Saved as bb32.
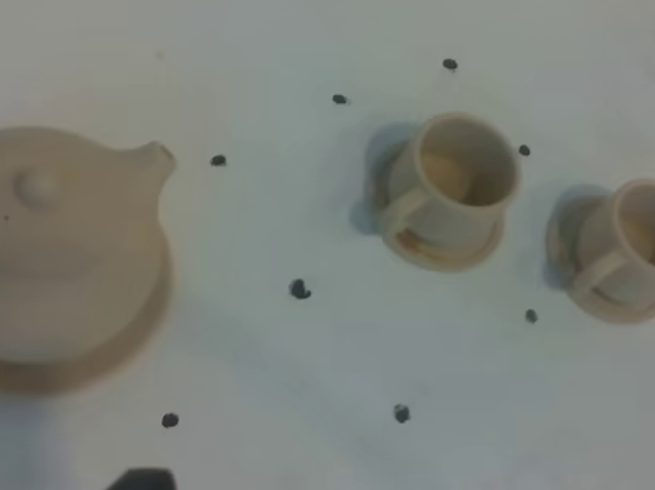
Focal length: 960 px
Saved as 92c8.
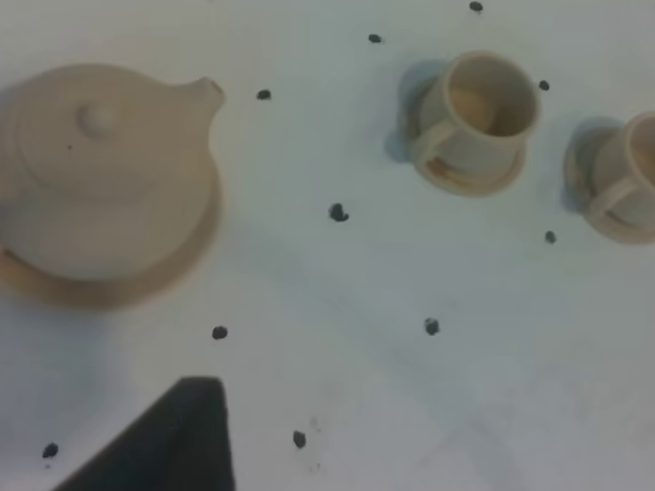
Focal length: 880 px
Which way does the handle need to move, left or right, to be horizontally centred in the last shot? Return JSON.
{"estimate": "left"}
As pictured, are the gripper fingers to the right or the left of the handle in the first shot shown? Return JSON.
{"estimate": "left"}
